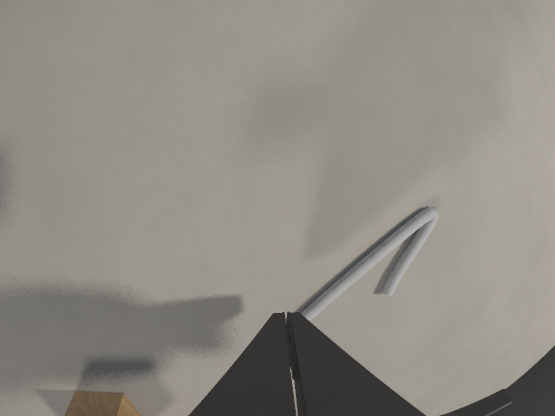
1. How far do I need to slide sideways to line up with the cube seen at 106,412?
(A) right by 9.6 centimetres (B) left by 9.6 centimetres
B
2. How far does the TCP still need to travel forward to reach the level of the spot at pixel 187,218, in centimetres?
1.9 centimetres.
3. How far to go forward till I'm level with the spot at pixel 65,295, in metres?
0.010 metres.
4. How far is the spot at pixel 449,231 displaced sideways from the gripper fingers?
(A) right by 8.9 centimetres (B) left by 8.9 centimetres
A
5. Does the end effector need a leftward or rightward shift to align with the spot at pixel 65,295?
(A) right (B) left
B
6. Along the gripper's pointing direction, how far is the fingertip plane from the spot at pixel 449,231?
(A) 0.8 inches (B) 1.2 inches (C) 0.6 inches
B
